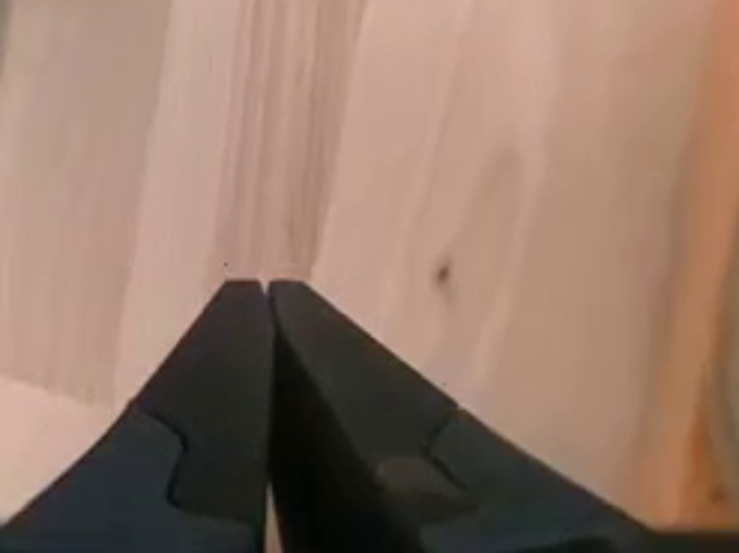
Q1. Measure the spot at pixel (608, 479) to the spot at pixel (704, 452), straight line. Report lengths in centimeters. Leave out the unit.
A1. 2

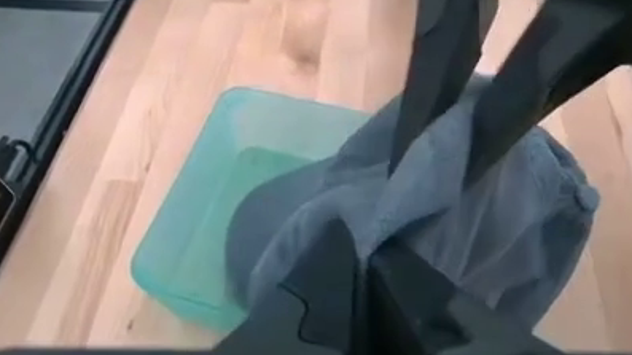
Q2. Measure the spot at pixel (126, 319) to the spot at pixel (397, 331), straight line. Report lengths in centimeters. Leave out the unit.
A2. 36

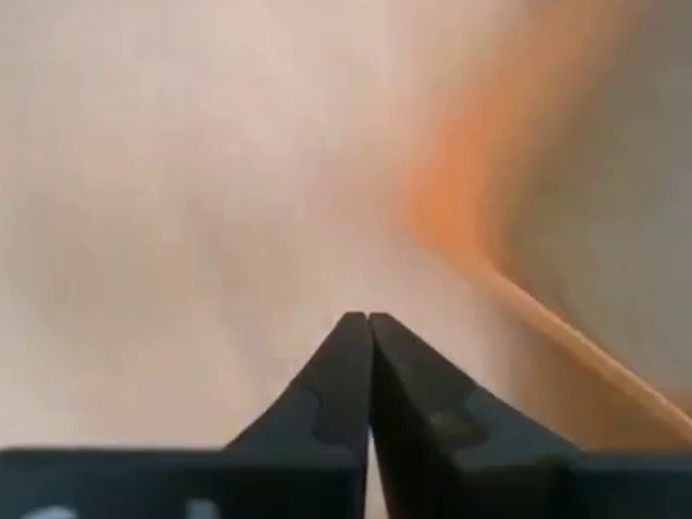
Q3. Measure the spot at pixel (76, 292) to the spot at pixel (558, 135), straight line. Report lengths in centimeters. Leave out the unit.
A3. 19

